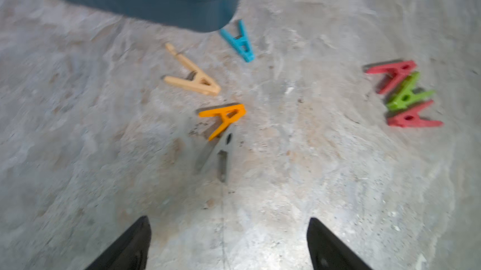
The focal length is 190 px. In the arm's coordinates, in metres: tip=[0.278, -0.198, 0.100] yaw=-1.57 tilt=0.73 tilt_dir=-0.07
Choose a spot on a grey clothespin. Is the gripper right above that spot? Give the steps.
Grey clothespin: pixel (219, 158)
Spot straight below the gripper: (223, 195)
Error right in the picture ≈ -0.004 m
Error up in the picture ≈ 0.033 m
Picture right, in the arm's axes = (cos(yaw), sin(yaw)) = (cos(-1.57), sin(-1.57)) = (0.001, -1.000)
Picture up, in the arm's axes = (-sin(yaw), cos(yaw)) = (1.000, 0.001)
Move = error right * picture right + error up * picture up = -0.004 * (0.001, -1.000) + 0.033 * (1.000, 0.001) = (0.033, 0.004) m
Target = tip + move = (0.278, -0.198) + (0.033, 0.004) = (0.311, -0.194) m
Distance to move = sqrt(0.033^2 + 0.004^2) = 0.033 m
Lined up (within 0.02 m)? 0.033 >= 0.02, so no
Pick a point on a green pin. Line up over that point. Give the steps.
Green pin: pixel (404, 98)
Spot straight below the gripper: (223, 195)
Error right in the picture ≈ 0.206 m
Error up in the picture ≈ 0.096 m
Picture right, in the arm's axes = (cos(yaw), sin(yaw)) = (cos(-1.57), sin(-1.57)) = (0.001, -1.000)
Picture up, in the arm's axes = (-sin(yaw), cos(yaw)) = (1.000, 0.001)
Move = error right * picture right + error up * picture up = 0.206 * (0.001, -1.000) + 0.096 * (1.000, 0.001) = (0.096, -0.206) m
Target = tip + move = (0.278, -0.198) + (0.096, -0.206) = (0.374, -0.404) m
Distance to move = sqrt(0.096^2 + (-0.206)^2) = 0.227 m
Lined up before the move (within 0.02 m)? 0.227 >= 0.02, so no
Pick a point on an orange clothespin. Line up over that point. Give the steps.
Orange clothespin: pixel (231, 113)
Spot straight below the gripper: (223, 195)
Error right in the picture ≈ 0.008 m
Error up in the picture ≈ 0.077 m
Picture right, in the arm's axes = (cos(yaw), sin(yaw)) = (cos(-1.57), sin(-1.57)) = (0.001, -1.000)
Picture up, in the arm's axes = (-sin(yaw), cos(yaw)) = (1.000, 0.001)
Move = error right * picture right + error up * picture up = 0.008 * (0.001, -1.000) + 0.077 * (1.000, 0.001) = (0.077, -0.008) m
Target = tip + move = (0.278, -0.198) + (0.077, -0.008) = (0.355, -0.206) m
Distance to move = sqrt(0.077^2 + (-0.008)^2) = 0.077 m
Lined up before the move (within 0.02 m)? 0.077 >= 0.02, so no
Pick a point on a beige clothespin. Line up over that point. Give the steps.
Beige clothespin: pixel (203, 84)
Spot straight below the gripper: (223, 195)
Error right in the picture ≈ -0.022 m
Error up in the picture ≈ 0.107 m
Picture right, in the arm's axes = (cos(yaw), sin(yaw)) = (cos(-1.57), sin(-1.57)) = (0.001, -1.000)
Picture up, in the arm's axes = (-sin(yaw), cos(yaw)) = (1.000, 0.001)
Move = error right * picture right + error up * picture up = -0.022 * (0.001, -1.000) + 0.107 * (1.000, 0.001) = (0.107, 0.022) m
Target = tip + move = (0.278, -0.198) + (0.107, 0.022) = (0.385, -0.176) m
Distance to move = sqrt(0.107^2 + 0.022^2) = 0.109 m
Lined up before the move (within 0.02 m)? 0.109 >= 0.02, so no
